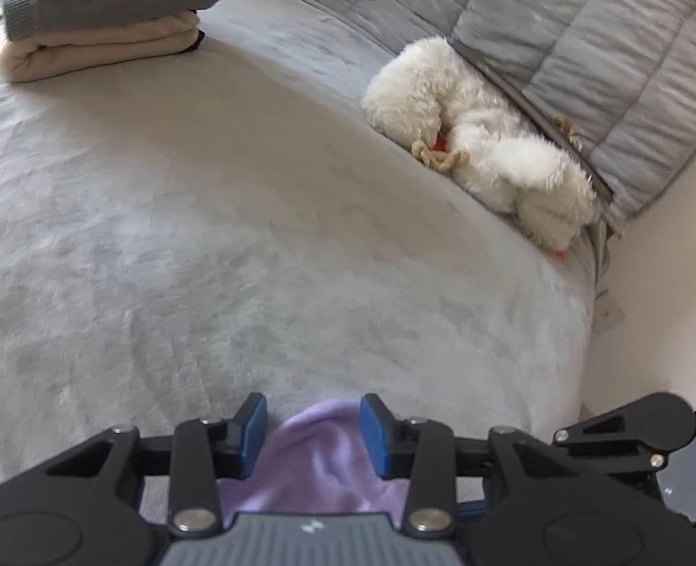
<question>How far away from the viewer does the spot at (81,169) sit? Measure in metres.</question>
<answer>0.185m</answer>
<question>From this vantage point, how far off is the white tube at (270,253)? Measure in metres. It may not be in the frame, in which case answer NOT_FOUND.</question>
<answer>NOT_FOUND</answer>
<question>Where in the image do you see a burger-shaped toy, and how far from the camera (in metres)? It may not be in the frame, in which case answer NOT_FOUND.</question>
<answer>NOT_FOUND</answer>
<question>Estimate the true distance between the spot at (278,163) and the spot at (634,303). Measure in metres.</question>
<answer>0.817m</answer>
